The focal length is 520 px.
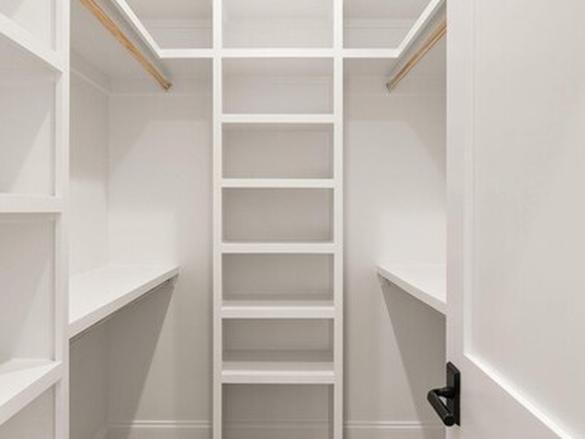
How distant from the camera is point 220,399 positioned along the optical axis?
6.50 ft

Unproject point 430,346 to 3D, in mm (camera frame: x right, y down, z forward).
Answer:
(610, 567, 2445)

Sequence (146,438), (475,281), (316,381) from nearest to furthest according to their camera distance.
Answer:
(475,281) < (316,381) < (146,438)

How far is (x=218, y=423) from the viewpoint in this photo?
1990mm

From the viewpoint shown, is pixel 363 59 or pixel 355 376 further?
pixel 355 376

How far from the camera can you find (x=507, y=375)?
0.72 m

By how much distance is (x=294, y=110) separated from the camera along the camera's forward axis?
2.34m

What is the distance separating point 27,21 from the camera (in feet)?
3.16

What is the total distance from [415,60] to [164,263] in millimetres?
1353

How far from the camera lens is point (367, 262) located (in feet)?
7.95

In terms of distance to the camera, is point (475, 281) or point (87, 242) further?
point (87, 242)

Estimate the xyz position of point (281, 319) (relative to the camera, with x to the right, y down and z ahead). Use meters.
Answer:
(-0.05, 0.44, 2.34)

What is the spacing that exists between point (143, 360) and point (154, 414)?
248 mm

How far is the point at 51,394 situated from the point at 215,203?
1.03m

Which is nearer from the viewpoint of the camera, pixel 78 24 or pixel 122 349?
pixel 78 24

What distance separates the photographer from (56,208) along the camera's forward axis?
989 mm

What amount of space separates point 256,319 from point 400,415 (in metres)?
0.78

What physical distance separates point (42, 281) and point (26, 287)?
33 millimetres

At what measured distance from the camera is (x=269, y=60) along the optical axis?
2038mm

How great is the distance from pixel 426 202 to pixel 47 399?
1.85 meters

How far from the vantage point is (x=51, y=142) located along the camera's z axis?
0.98 m

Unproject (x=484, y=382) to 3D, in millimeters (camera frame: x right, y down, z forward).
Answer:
(266, 228, 775)

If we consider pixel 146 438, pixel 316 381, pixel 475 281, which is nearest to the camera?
pixel 475 281
